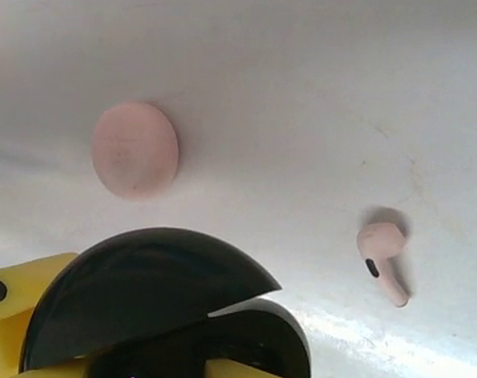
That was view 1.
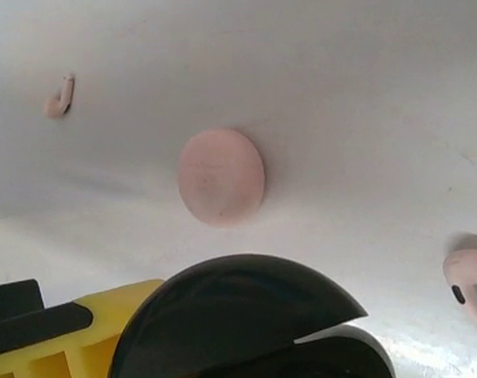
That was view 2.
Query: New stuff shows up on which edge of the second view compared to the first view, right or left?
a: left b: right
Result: a
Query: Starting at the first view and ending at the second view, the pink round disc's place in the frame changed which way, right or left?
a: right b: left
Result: a
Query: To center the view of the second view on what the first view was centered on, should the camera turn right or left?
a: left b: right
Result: b
